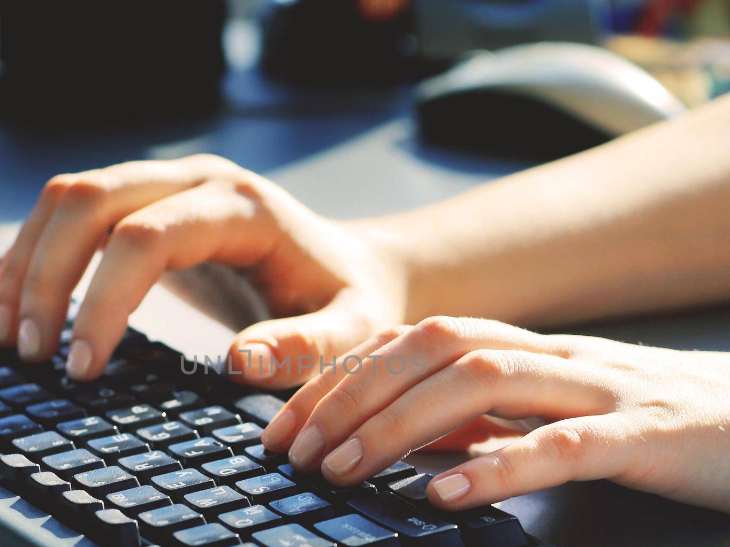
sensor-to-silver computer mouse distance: 0.73 m
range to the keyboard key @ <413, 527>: 0.38 m
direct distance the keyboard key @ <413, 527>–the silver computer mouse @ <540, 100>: 0.39 m
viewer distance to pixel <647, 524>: 0.42 m
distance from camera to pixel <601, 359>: 0.44 m
